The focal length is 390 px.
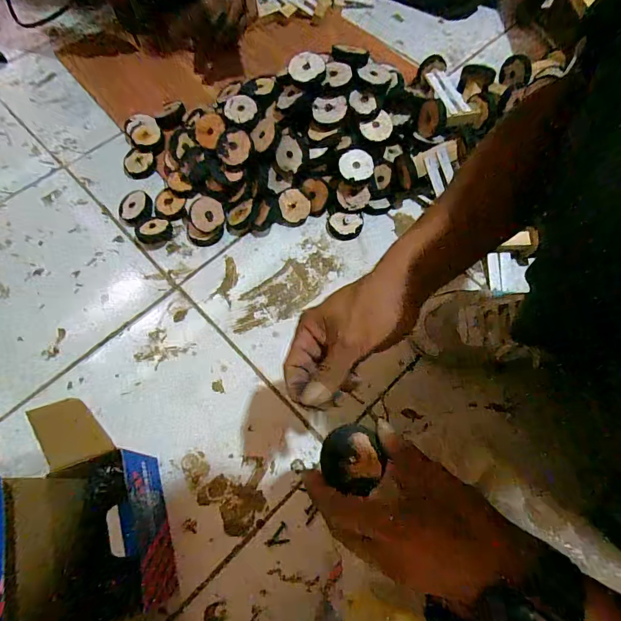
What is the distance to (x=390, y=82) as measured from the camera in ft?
1.752

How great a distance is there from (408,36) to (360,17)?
0.364ft

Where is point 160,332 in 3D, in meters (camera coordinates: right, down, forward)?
(-0.199, 0.029, 0.515)

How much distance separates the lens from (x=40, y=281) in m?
0.539

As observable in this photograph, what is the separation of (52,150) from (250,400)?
53.4 centimetres

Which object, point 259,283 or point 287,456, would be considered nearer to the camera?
point 287,456

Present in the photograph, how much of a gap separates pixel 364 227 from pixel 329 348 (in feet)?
1.061

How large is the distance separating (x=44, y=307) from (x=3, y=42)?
24.52 inches

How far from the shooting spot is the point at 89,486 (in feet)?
1.174

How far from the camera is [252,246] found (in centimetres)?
56.7

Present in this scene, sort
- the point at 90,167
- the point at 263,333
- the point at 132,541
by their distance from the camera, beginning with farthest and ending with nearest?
the point at 90,167
the point at 263,333
the point at 132,541

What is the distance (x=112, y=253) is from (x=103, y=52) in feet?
1.450

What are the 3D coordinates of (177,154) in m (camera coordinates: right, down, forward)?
(-0.198, -0.232, 0.576)

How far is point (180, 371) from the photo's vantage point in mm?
493

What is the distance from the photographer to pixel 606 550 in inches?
11.68

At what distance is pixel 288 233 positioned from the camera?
575mm

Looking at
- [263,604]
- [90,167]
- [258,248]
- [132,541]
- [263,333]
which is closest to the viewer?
[132,541]

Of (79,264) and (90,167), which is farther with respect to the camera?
(90,167)

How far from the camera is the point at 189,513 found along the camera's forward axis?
426 millimetres

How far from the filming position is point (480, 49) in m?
0.739

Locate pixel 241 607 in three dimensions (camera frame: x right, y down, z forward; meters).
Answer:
(-0.069, 0.299, 0.391)

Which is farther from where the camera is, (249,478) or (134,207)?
(134,207)

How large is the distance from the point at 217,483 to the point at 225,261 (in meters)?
0.293
